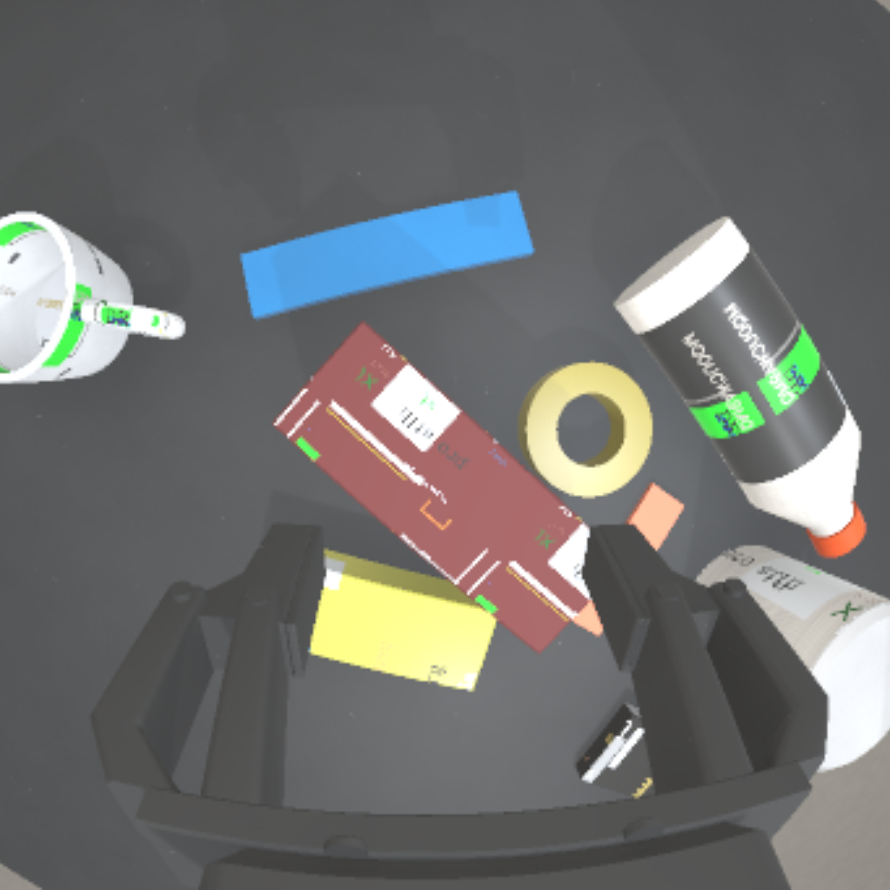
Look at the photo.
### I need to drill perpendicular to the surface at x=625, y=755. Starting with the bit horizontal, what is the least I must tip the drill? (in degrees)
89°

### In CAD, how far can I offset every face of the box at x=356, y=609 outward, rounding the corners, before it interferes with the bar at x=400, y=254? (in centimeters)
10.2cm

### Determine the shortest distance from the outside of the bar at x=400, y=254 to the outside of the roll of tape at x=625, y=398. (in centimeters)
5.3cm

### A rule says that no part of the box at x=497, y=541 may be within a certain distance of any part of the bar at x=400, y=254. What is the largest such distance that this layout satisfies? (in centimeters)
2.5cm

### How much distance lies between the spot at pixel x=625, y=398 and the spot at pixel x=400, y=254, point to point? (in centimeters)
11.7cm

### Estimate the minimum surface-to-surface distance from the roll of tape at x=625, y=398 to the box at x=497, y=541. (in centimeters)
0.5cm

